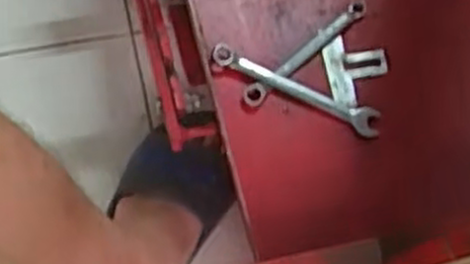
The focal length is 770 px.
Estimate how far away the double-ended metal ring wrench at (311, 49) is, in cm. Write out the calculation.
Edge pixels: (245, 103), (362, 2)
Actual span parallel to the image plane ≈ 13.1 cm
Apparent span = √((362 − 245)² + (103 − 2)²) = 155 px
Distance from the camera = focal length × actual span / apparent span = 770 × 13.1 / 155 = 65.1 cm
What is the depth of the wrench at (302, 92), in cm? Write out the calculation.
Edge pixels: (212, 50), (377, 129)
Actual span parallel to the image plane ≈ 15.0 cm
Apparent span = √((377 − 212)² + (129 − 50)²) = 183 px
Distance from the camera = focal length × actual span / apparent span = 770 × 15.0 / 183 = 63.1 cm
